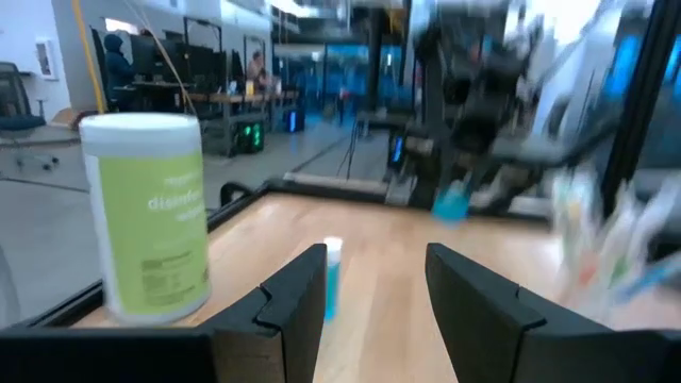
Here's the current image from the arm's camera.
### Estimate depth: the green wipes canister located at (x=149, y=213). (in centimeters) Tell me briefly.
The distance between the lens and the green wipes canister located at (x=149, y=213) is 33.6 cm.

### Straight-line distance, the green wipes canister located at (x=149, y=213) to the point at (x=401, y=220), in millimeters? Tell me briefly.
Straight-line distance, the green wipes canister located at (x=149, y=213) to the point at (x=401, y=220): 502 mm.

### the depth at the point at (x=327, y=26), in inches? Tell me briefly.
The point at (x=327, y=26) appears at a camera distance of 212.5 in.

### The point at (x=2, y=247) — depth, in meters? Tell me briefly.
The camera is separated from the point at (x=2, y=247) by 2.175 m.

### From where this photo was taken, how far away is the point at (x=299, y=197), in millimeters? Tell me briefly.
The range from the camera to the point at (x=299, y=197) is 834 mm.

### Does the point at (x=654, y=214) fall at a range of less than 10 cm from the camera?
No

